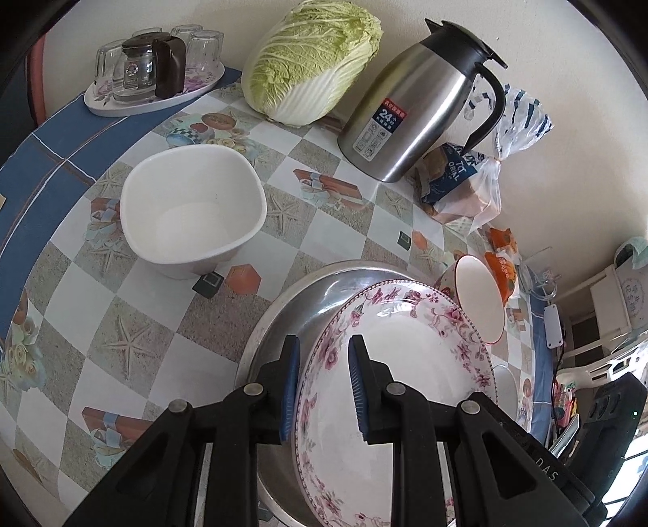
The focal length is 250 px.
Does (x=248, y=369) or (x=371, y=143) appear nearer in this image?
(x=248, y=369)

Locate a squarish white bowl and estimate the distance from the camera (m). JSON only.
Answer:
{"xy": [190, 210], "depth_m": 0.205}

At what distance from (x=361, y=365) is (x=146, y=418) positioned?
0.167 m

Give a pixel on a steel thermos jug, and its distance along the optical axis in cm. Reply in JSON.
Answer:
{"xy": [416, 109], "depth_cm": 24.2}

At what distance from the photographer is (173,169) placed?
0.167m

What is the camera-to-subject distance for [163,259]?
0.418 ft

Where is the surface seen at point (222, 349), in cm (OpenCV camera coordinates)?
(-7.8, 5.5, 17.8)

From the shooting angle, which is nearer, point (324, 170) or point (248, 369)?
point (248, 369)

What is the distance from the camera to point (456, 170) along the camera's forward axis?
299 mm

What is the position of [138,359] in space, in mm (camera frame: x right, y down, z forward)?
(-141, 62, 144)

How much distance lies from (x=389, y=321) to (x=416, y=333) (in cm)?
2.9

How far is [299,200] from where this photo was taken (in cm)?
26.5

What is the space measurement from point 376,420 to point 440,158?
383 millimetres

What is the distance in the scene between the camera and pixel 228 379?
169 millimetres

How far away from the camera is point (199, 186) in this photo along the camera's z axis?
0.197 metres

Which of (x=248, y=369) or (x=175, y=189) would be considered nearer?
(x=248, y=369)

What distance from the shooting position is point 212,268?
183 millimetres

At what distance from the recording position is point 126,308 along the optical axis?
153 millimetres

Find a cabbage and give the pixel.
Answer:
(307,61)

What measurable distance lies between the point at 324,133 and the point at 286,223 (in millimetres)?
205
